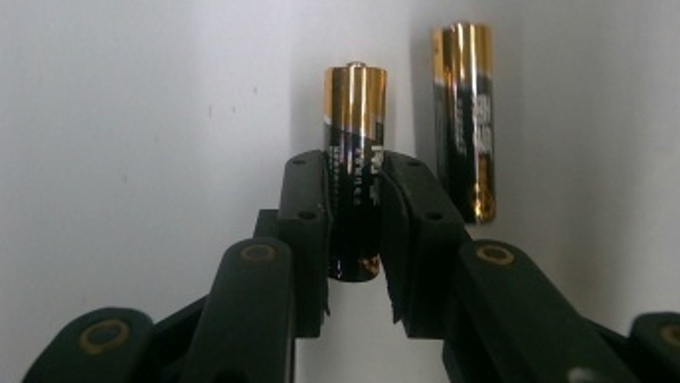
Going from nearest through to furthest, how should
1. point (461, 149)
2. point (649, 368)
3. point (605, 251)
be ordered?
point (649, 368) < point (461, 149) < point (605, 251)

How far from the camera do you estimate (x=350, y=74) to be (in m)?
0.088

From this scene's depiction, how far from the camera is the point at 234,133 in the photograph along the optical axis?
11.5 centimetres

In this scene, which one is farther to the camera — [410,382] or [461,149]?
[410,382]

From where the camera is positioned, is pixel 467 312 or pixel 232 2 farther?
pixel 232 2

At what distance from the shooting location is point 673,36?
0.119 meters

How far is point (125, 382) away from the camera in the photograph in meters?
0.050

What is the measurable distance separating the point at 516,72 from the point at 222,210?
0.291 feet

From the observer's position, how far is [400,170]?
9.2cm

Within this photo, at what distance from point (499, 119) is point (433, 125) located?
18 mm

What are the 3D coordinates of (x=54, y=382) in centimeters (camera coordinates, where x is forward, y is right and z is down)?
(4.9, -3.4, 2.2)

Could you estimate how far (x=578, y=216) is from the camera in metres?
0.126

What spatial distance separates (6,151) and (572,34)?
15.6 cm

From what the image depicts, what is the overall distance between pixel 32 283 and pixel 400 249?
106 mm

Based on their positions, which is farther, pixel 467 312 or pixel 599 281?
pixel 599 281

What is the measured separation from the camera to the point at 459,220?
0.077 m

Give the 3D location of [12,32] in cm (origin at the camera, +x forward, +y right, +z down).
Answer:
(10.6, -8.5, -4.2)

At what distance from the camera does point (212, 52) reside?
0.362 feet

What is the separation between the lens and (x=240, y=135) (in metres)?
0.115

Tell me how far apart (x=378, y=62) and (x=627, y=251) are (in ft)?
0.299

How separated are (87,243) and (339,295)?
0.073m

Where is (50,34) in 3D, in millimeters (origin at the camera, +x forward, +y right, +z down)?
(107, -76, -41)

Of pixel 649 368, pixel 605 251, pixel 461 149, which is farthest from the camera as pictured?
pixel 605 251
